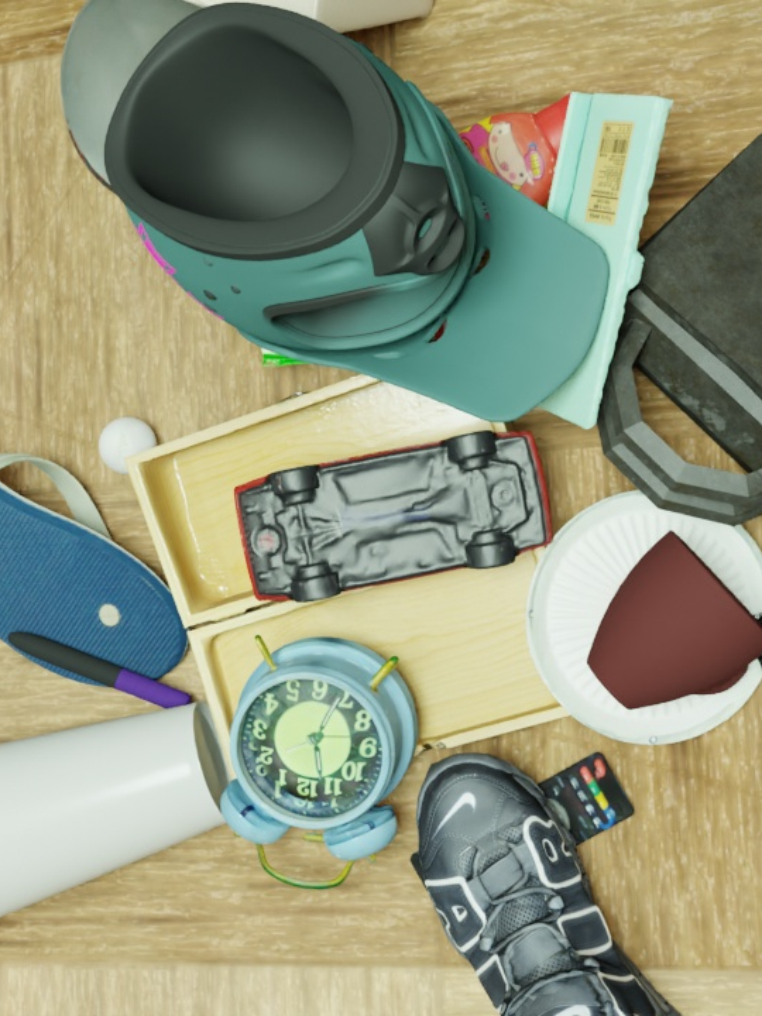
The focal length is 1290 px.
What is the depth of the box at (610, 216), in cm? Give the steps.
Endpoints: (618, 93), (561, 418)
True size ≈ 19.7 cm
Size in the image = √((618 - 561)² + (418 - 93)²) = 330 px
Distance = focal length · true size / size in the image = 1290 · 19.7 / 330 = 77.0 cm
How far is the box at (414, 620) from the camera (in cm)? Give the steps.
Endpoints: (346, 379), (451, 748)
True size ≈ 25.0 cm
Size in the image = √((451 - 346)² + (748 - 379)²) = 384 px
Distance = focal length · true size / size in the image = 1290 · 25.0 / 384 = 84.0 cm
